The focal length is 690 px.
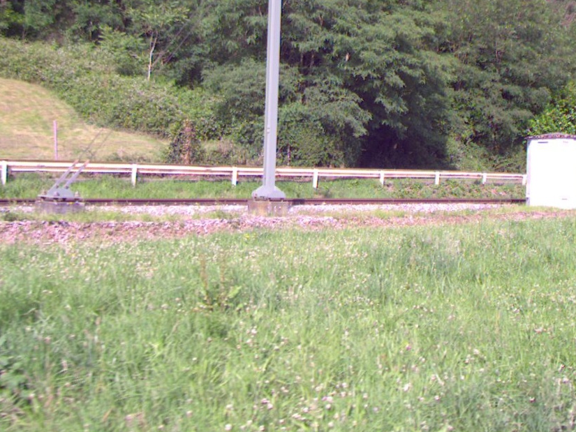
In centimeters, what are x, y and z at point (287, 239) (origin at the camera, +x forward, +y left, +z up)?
(1137, 1, -35)

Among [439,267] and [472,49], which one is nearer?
[439,267]

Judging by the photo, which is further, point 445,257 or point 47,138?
point 47,138

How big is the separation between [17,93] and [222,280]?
33.1 m

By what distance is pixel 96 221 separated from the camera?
11.9m

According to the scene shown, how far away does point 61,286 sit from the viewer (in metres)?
6.17

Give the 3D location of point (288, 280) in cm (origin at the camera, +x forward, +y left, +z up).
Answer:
(725, -1, -65)

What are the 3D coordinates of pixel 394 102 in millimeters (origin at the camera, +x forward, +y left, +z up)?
(32073, -4926, 5102)

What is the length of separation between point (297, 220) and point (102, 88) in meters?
23.9

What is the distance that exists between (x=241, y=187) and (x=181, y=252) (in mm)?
15579

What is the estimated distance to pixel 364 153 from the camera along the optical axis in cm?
4039

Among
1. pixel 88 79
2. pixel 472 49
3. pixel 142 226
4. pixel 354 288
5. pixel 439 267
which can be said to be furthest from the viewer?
pixel 472 49

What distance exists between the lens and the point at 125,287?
6347mm

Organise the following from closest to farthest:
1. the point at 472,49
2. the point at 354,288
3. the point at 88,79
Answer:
1. the point at 354,288
2. the point at 88,79
3. the point at 472,49

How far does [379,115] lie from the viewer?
34679 mm

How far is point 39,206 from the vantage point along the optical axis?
12.3 meters

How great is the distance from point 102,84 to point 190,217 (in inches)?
966

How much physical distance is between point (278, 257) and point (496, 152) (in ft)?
137

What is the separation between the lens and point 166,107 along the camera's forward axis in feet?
112

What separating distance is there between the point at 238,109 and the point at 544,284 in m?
27.3

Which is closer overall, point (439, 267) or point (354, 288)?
point (354, 288)

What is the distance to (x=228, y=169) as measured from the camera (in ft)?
80.0

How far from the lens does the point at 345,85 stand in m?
35.9
